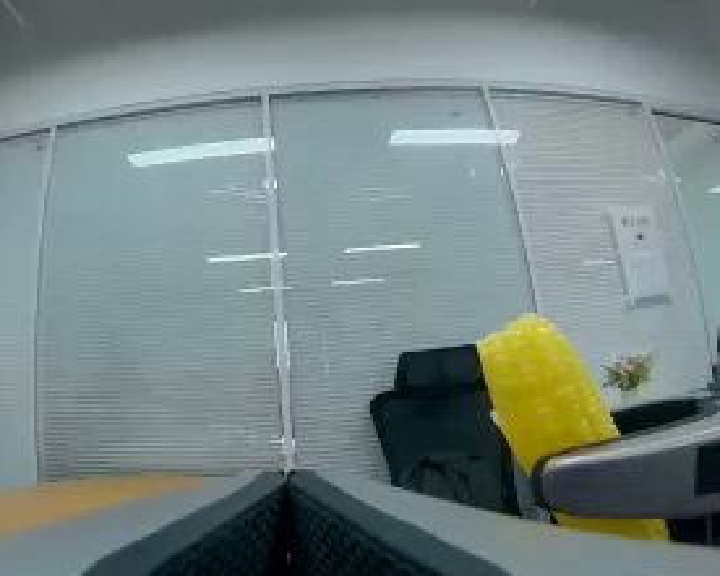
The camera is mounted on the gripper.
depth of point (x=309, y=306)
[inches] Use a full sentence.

From where the picture was taken, point (x=309, y=306) is about 60.1 in away.

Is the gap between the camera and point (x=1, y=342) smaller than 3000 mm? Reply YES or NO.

YES

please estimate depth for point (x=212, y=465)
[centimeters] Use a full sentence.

Point (x=212, y=465) is at a depth of 135.4 cm.

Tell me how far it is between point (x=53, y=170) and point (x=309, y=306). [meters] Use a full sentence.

Point (x=309, y=306) lies at a distance from point (x=53, y=170) of about 1.414 m.

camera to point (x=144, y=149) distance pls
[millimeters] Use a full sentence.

Point (x=144, y=149) appears at a camera distance of 1574 mm.

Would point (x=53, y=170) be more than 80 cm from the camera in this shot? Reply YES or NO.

YES

